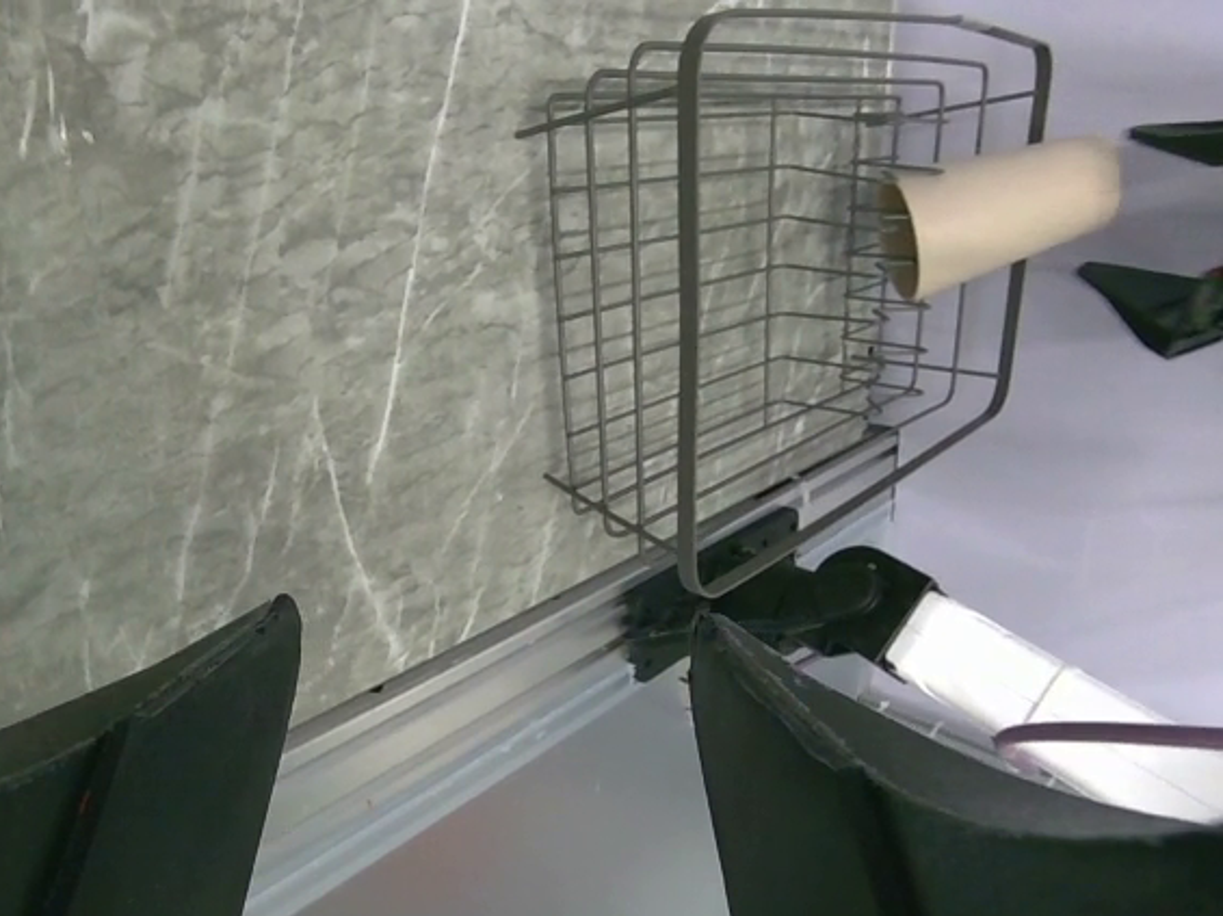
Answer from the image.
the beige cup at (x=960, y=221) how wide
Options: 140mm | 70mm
70mm
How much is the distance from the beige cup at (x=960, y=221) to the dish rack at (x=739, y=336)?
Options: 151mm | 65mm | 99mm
151mm
